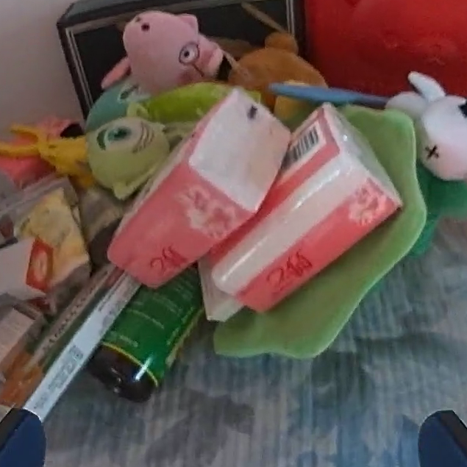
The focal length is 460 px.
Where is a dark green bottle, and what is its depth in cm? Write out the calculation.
Location: (154, 337)
Opposite edges: (122, 311), (180, 346)
Size in pixels = √((180 - 122)² + (346 - 311)²) = 68 px
True size ≈ 4.7 cm
Depth = focal length × true size / size in pixels = 460 × 4.7 / 68 = 31.8 cm
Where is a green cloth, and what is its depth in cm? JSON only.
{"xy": [314, 307], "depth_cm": 27.7}
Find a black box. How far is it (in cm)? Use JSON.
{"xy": [250, 12], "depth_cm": 44.7}
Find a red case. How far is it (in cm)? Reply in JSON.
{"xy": [416, 6], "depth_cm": 41.0}
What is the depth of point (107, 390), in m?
0.328
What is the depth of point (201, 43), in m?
0.410
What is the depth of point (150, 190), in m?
0.273
